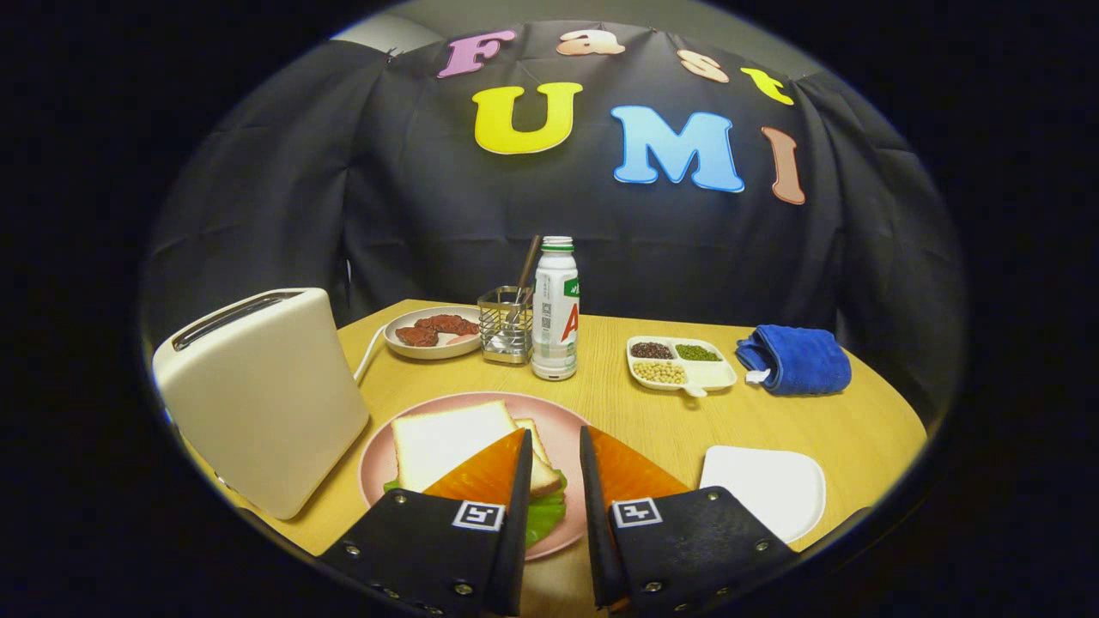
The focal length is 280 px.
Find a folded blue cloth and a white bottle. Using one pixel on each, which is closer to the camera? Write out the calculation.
Folded blue cloth: pixel (795, 359), depth ≈ 29.7 cm
White bottle: pixel (555, 310), depth ≈ 33.7 cm
Compare the depths: 29.7 < 33.7
Closer to the camera: folded blue cloth
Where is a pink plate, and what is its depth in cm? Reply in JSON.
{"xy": [561, 414], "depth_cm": 26.6}
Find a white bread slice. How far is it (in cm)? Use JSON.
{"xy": [443, 442], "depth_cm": 14.7}
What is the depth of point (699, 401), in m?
0.32
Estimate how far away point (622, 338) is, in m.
0.52
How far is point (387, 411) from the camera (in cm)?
27.9
